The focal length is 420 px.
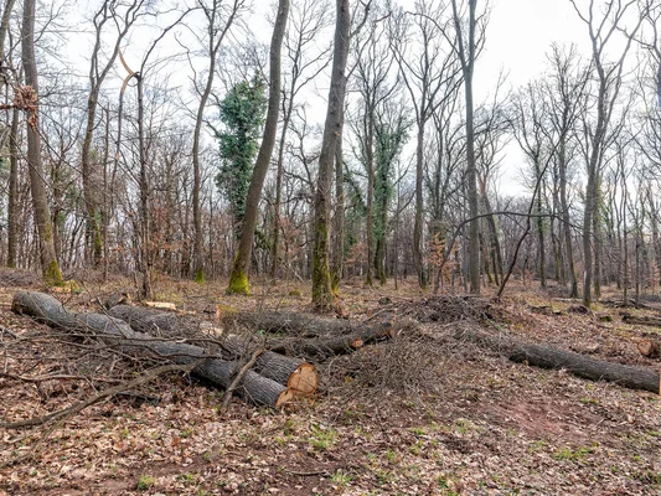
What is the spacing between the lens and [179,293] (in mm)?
12157

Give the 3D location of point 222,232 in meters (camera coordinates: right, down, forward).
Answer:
(-6.82, -0.98, 26.50)

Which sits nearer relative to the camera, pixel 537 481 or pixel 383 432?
pixel 537 481

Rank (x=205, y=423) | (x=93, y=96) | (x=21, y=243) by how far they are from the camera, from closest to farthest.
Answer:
1. (x=205, y=423)
2. (x=93, y=96)
3. (x=21, y=243)

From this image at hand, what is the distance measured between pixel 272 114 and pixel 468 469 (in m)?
10.1

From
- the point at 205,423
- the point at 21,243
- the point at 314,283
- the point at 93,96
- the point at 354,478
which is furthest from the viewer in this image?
the point at 21,243

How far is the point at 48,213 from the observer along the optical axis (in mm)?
9490

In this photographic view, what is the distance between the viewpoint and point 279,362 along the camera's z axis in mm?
4854

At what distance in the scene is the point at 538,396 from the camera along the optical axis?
5.49 m

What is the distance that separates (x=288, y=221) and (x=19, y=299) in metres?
16.5

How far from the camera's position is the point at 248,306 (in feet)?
30.4

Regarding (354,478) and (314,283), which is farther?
(314,283)

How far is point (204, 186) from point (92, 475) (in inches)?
1056

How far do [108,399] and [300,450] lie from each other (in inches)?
78.4

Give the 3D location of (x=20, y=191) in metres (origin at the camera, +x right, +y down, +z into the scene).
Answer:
(-11.65, -2.12, 15.82)

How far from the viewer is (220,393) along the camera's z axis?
4.77 metres

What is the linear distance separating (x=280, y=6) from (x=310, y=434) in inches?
452

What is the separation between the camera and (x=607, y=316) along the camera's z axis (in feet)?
39.6

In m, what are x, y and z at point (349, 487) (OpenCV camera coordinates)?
(0.14, 1.81, 3.16)

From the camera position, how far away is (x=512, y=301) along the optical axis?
34.9ft

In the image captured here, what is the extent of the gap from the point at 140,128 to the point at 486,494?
323 inches

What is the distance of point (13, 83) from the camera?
2.97 metres

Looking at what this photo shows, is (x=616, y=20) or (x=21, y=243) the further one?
(x=21, y=243)
